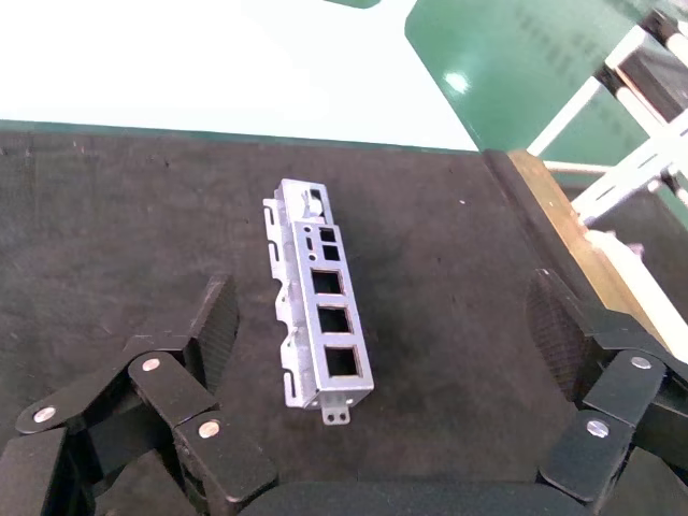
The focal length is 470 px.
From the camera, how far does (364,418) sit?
0.224 m

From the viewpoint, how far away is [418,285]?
282 millimetres

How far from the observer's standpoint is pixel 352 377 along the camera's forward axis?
0.201 meters

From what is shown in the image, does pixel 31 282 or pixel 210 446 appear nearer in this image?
pixel 210 446

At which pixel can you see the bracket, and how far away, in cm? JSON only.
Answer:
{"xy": [318, 306], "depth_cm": 22.1}

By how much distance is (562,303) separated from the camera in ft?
0.441

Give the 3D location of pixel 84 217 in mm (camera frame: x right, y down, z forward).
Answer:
(-124, -19, 225)

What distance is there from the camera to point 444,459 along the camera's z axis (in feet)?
0.748

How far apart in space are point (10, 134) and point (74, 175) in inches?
1.41

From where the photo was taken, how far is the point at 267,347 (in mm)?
226

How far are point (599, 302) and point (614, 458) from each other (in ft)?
0.934

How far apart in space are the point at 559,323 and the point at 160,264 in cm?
17.9

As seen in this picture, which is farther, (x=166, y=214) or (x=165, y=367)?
(x=166, y=214)

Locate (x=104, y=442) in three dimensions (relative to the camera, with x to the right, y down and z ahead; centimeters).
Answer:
(-5.1, 3.9, 9.9)

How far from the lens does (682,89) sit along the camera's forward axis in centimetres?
85.5

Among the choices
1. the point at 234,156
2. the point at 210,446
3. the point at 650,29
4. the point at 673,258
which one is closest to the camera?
the point at 210,446

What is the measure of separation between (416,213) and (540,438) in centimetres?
15.5

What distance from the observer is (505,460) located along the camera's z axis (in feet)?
0.789
